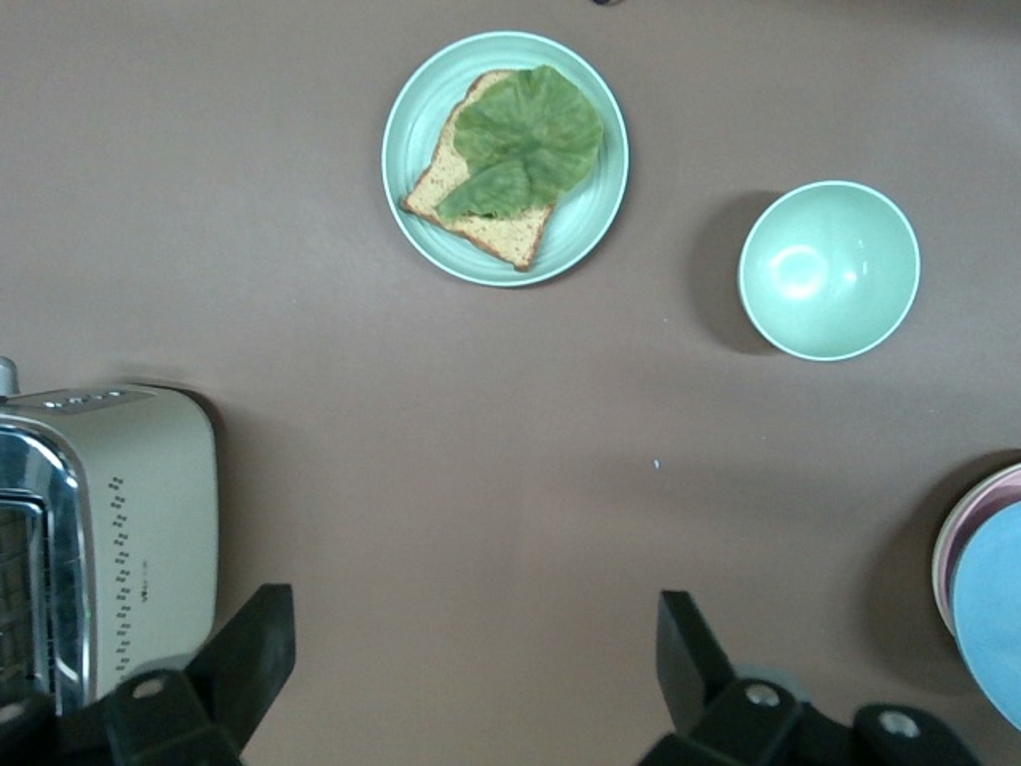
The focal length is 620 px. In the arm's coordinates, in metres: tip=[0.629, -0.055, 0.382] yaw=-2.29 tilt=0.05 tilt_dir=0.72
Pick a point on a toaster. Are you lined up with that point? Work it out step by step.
Toaster: at (112, 543)
Where the gripper would land: (524, 424)
Error right in the image: about -0.276 m
Error up in the image: about -0.057 m
Image right, in the arm's axes = (cos(yaw), sin(yaw)) = (cos(-2.29), sin(-2.29)) = (-0.659, -0.752)
Image up, in the arm's axes = (-sin(yaw), cos(yaw)) = (0.752, -0.659)
Move = error right * image right + error up * image up = -0.276 * (-0.659, -0.752) + (-0.057) * (0.752, -0.659) = (0.139, 0.245) m
Target = tip + move = (0.629, -0.055) + (0.139, 0.245) = (0.768, 0.190) m
Distance to move = sqrt(0.139^2 + 0.245^2) = 0.282 m
Lined up (within 0.02 m)? 0.282 >= 0.02, so no
